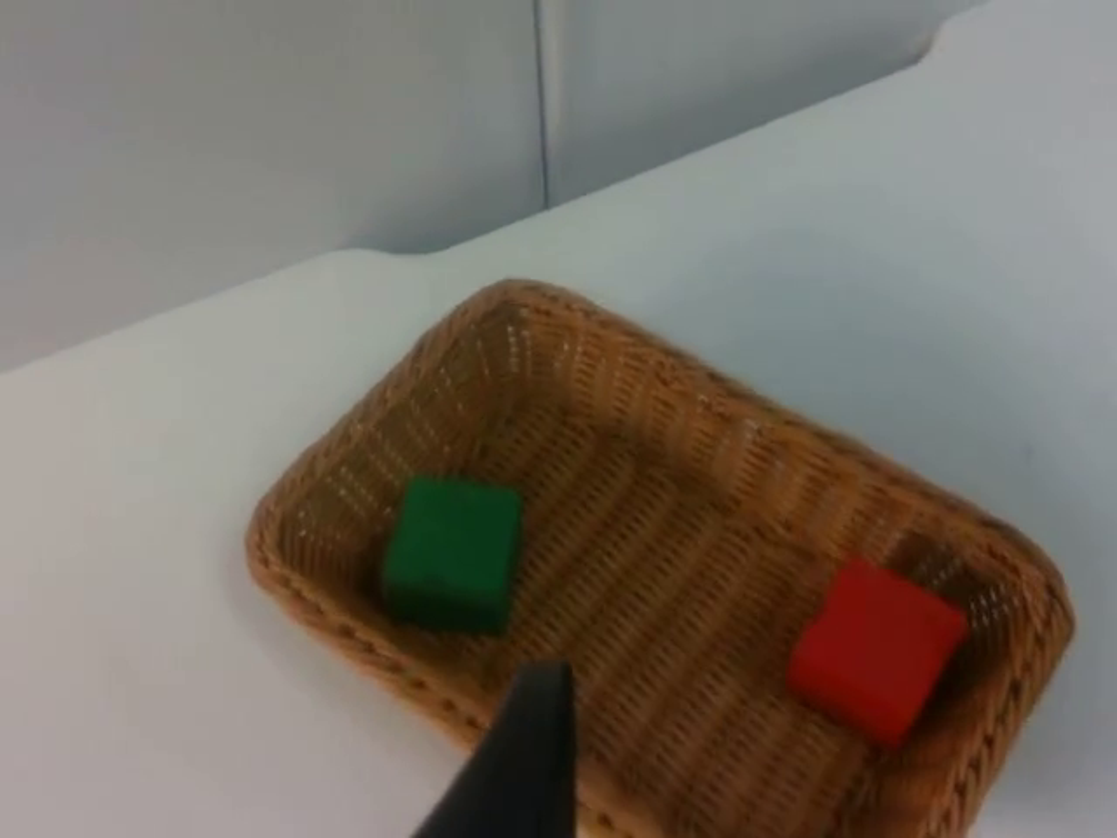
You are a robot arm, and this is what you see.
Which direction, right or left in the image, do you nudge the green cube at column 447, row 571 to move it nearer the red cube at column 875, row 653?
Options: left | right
right
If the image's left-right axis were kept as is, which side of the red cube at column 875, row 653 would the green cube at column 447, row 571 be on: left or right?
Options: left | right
left
